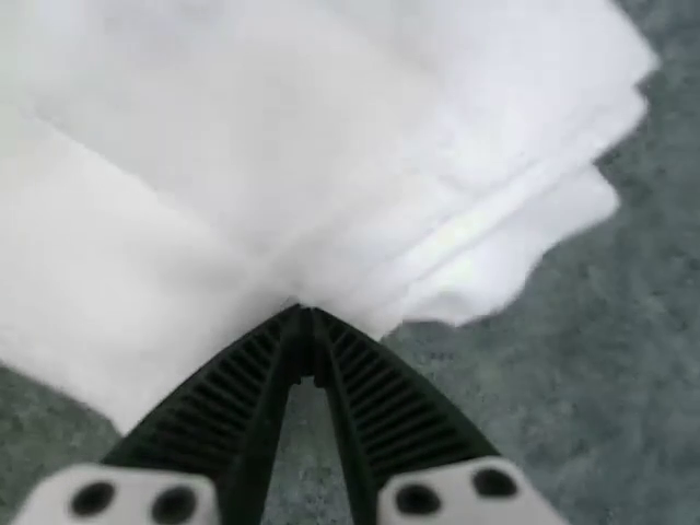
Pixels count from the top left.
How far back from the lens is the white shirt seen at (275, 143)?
4.9 in.
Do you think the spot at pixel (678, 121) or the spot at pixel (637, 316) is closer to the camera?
The spot at pixel (678, 121).
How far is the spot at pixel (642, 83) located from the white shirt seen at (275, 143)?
3.5 in.
